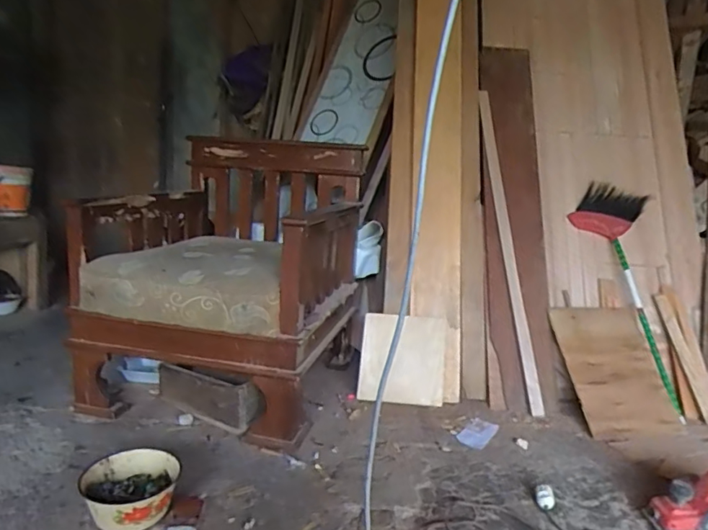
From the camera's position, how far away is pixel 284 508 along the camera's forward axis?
1059 millimetres

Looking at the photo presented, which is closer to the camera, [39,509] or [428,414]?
[39,509]

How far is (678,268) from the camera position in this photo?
69.89 inches

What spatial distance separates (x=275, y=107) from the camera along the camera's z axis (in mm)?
2540

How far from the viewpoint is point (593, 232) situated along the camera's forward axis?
1.78m

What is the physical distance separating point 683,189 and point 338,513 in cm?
168.5

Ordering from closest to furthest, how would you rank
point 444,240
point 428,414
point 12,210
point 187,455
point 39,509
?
1. point 39,509
2. point 187,455
3. point 428,414
4. point 444,240
5. point 12,210

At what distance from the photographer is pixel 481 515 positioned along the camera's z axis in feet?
3.50

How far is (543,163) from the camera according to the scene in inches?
73.03

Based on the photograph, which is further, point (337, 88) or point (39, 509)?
point (337, 88)

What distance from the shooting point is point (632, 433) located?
1402mm

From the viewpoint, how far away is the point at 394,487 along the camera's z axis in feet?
3.74

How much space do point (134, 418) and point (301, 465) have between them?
51.1cm

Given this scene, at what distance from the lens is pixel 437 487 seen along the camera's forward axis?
116.8 cm

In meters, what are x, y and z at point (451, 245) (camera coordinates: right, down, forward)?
(0.328, -0.064, 1.684)

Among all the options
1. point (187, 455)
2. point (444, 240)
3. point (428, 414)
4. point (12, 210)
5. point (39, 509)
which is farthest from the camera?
point (12, 210)

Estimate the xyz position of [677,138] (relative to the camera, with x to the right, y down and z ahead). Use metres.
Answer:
(1.228, -0.480, 1.904)

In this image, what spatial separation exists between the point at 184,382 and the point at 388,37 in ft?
4.91

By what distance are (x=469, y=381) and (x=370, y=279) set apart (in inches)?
20.28

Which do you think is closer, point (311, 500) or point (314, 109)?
point (311, 500)

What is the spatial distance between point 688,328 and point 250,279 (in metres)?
1.47

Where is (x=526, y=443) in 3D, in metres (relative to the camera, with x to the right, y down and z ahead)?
(0.463, 0.479, 1.345)

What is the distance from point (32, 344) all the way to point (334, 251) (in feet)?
3.69
